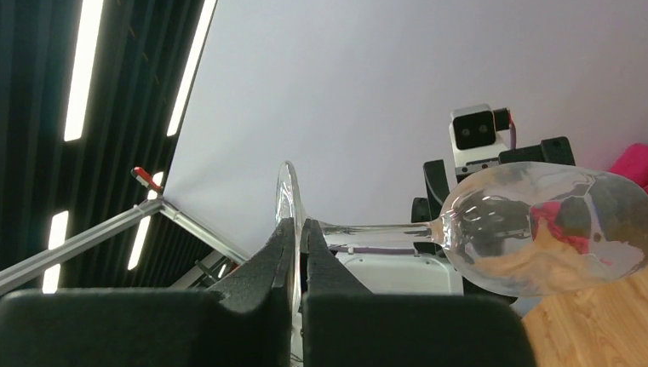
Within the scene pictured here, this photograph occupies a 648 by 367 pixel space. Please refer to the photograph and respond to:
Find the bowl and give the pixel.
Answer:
(553, 227)

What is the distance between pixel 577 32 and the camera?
64.1 centimetres

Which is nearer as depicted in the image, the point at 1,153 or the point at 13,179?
the point at 1,153

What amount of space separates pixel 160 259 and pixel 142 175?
3542 millimetres

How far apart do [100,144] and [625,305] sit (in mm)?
2665

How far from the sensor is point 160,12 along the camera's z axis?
219.6 centimetres

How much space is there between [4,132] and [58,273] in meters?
1.448

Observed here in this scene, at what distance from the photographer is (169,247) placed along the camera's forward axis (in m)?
4.230

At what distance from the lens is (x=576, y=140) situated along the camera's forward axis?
0.696 meters

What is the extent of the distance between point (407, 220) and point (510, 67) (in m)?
0.380

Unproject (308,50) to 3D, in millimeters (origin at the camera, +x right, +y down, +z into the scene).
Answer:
(-34, -292, 799)

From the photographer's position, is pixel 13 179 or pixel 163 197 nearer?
pixel 163 197

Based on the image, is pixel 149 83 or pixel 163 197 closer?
pixel 163 197

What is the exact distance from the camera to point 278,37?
81.0 centimetres

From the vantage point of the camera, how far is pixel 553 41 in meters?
0.656

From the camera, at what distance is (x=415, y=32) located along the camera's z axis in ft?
2.369

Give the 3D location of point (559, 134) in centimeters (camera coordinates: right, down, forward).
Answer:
(44.8, -9.4, 70.2)

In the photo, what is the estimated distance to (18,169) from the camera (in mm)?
1913
